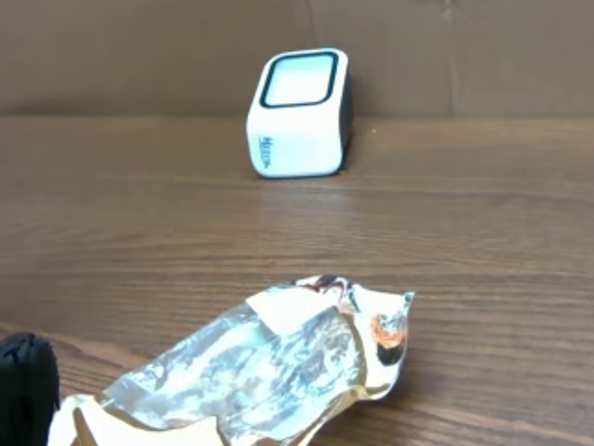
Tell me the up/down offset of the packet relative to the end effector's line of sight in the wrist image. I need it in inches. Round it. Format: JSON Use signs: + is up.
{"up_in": -7}

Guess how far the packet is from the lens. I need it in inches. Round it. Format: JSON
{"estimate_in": 11}

